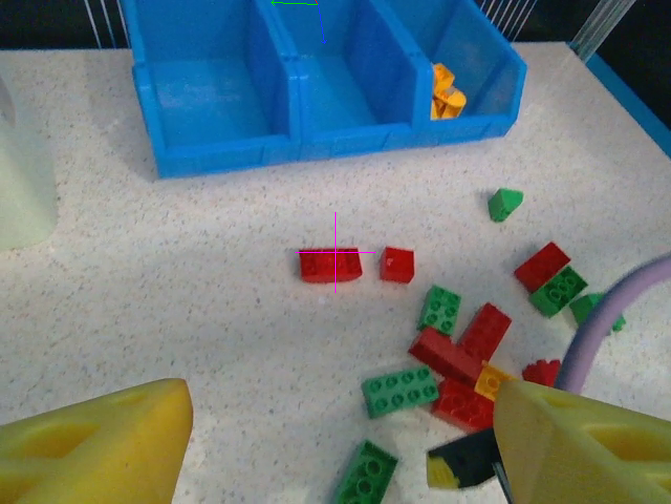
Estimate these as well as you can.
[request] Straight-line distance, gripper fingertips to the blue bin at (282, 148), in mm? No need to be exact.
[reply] 387
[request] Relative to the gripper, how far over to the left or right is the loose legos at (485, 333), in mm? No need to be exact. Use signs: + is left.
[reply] -146
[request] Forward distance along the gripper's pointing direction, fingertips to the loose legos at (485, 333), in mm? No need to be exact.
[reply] 264
